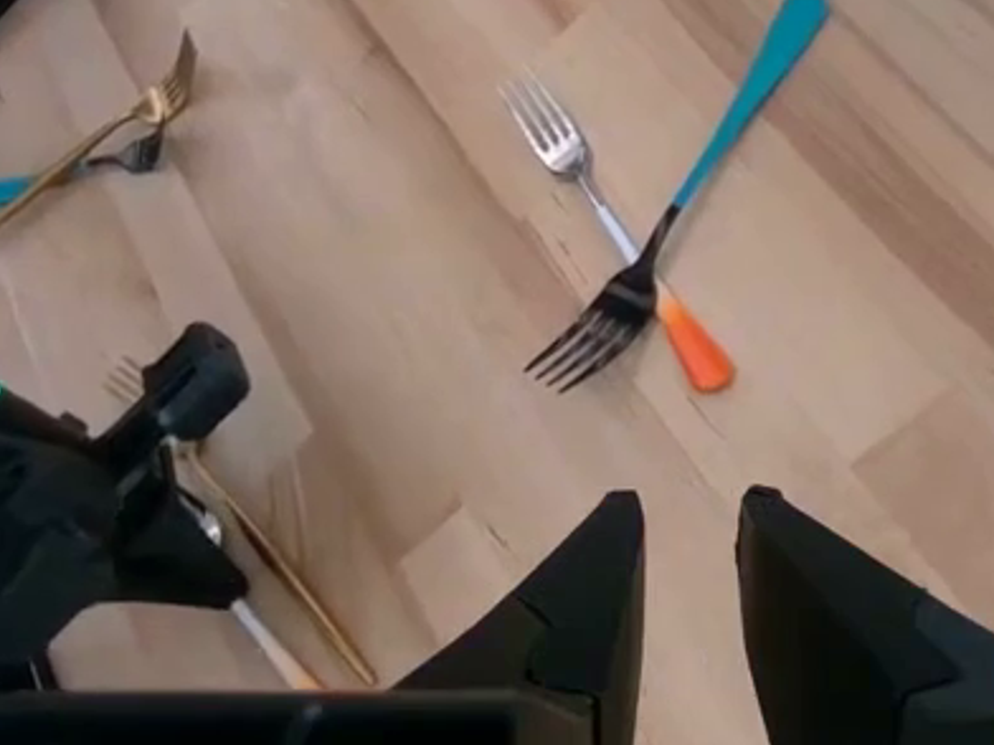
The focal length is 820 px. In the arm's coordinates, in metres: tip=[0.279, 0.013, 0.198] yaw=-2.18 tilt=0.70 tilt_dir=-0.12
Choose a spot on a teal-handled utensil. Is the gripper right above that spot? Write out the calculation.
Teal-handled utensil: at (741, 92)
Spot straight below the gripper: (857, 561)
Offset right in the image ~ -0.035 m
Offset up in the image ~ 0.195 m
Image right, in the arm's axes = (cos(yaw), sin(yaw)) = (cos(-2.18), sin(-2.18)) = (-0.572, -0.820)
Image up, in the arm's axes = (-sin(yaw), cos(yaw)) = (0.820, -0.572)
Move = offset right * image right + offset up * image up = -0.035 * (-0.572, -0.820) + 0.195 * (0.820, -0.572) = (0.180, -0.083) m
New position = tip + move = (0.279, 0.013) + (0.180, -0.083) = (0.459, -0.070) m
Length of the move = sqrt(0.180**2 + (-0.083)**2) = 0.198 m
Lined up (within 0.02 m)? 0.198 >= 0.02, so no
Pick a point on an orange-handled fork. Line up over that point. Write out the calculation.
Orange-handled fork: at (693, 345)
Spot straight below the gripper: (857, 561)
Offset right in the image ~ -0.059 m
Offset up in the image ~ 0.086 m
Image right, in the arm's axes = (cos(yaw), sin(yaw)) = (cos(-2.18), sin(-2.18)) = (-0.572, -0.820)
Image up, in the arm's axes = (-sin(yaw), cos(yaw)) = (0.820, -0.572)
Move = offset right * image right + offset up * image up = -0.059 * (-0.572, -0.820) + 0.086 * (0.820, -0.572) = (0.104, -0.001) m
New position = tip + move = (0.279, 0.013) + (0.104, -0.001) = (0.383, 0.012) m
Length of the move = sqrt(0.104**2 + (-0.001)**2) = 0.104 m
Lined up before moving (within 0.02 m)? 0.104 >= 0.02, so no
